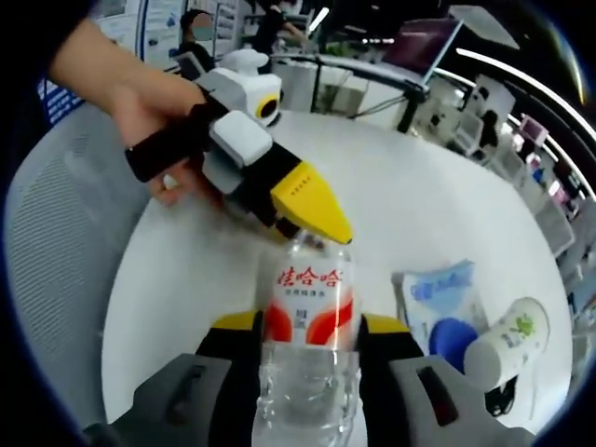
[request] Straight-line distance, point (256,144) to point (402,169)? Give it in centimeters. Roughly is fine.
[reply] 28 centimeters.
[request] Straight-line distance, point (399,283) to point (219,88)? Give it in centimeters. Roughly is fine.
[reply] 23 centimeters.
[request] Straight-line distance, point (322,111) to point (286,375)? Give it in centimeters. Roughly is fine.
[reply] 246 centimeters.
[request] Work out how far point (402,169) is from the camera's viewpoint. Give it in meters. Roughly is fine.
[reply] 0.30 meters.
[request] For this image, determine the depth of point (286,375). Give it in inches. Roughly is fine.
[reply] 3 inches.
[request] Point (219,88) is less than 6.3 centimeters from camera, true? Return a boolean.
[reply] False
